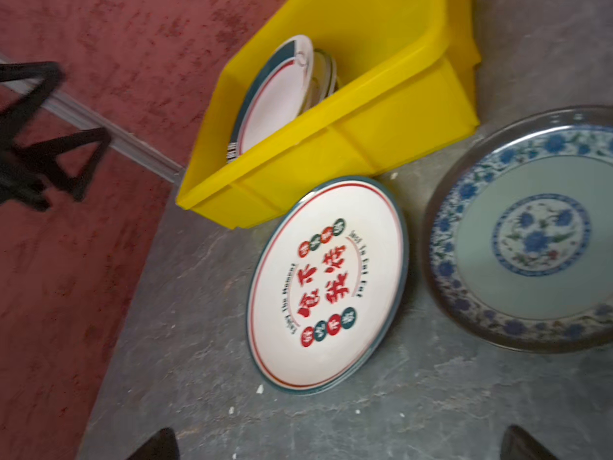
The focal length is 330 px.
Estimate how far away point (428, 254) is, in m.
0.25
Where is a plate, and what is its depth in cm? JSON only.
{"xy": [328, 283], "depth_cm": 32.1}
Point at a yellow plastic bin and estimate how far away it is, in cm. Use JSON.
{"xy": [393, 27], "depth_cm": 40.7}
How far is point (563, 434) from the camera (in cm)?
17.1
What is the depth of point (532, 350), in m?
0.18
